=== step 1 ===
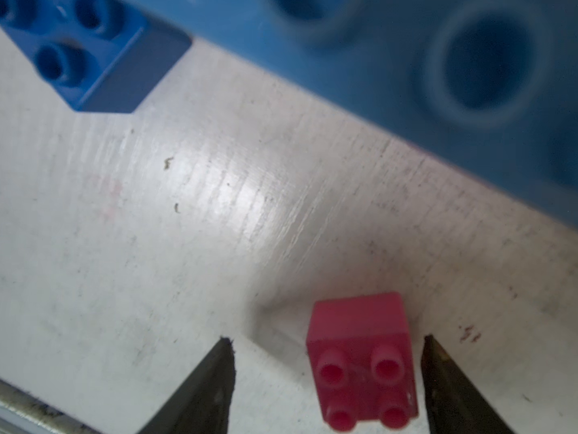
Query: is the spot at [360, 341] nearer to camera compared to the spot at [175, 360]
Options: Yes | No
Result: Yes
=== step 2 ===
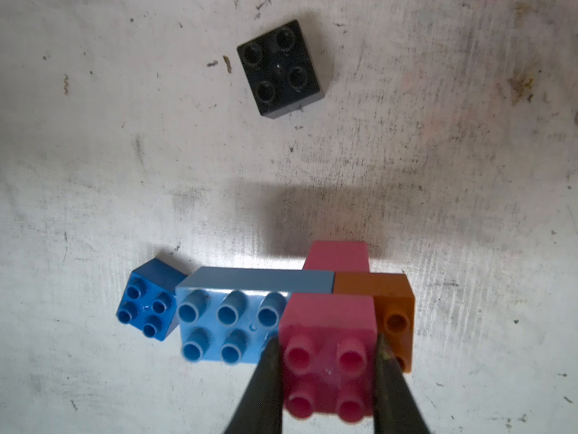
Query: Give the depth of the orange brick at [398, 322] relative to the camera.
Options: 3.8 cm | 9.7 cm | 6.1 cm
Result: 9.7 cm
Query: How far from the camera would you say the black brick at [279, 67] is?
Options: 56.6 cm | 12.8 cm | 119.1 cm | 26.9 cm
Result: 12.8 cm
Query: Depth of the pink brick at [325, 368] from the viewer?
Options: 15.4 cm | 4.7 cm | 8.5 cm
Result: 8.5 cm
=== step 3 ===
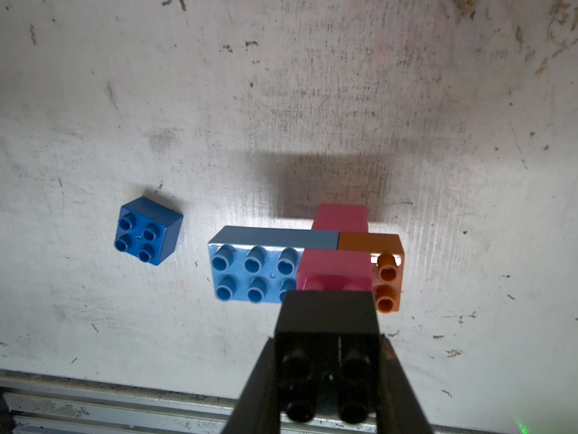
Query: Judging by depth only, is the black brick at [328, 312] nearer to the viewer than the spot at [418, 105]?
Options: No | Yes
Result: Yes
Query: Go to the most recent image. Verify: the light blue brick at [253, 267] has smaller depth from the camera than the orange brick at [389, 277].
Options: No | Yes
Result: No
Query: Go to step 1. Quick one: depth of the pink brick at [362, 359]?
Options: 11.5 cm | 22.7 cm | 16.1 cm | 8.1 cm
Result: 8.1 cm
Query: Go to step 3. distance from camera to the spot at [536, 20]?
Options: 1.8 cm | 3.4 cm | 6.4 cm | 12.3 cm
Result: 12.3 cm
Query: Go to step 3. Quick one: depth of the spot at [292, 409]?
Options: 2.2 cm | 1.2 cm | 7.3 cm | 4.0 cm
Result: 7.3 cm
